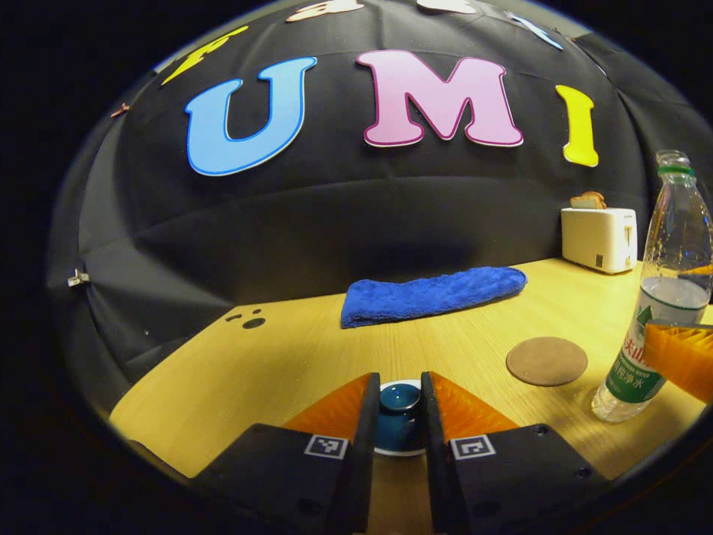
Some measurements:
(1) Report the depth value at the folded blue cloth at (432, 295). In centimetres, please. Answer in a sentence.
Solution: The folded blue cloth at (432, 295) has a depth from the camera of 42.3 centimetres.
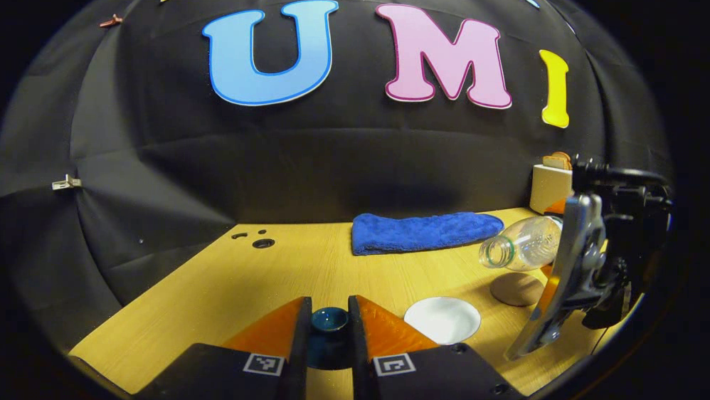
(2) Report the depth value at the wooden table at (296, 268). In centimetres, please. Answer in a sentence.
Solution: The wooden table at (296, 268) has a depth from the camera of 39.5 centimetres.
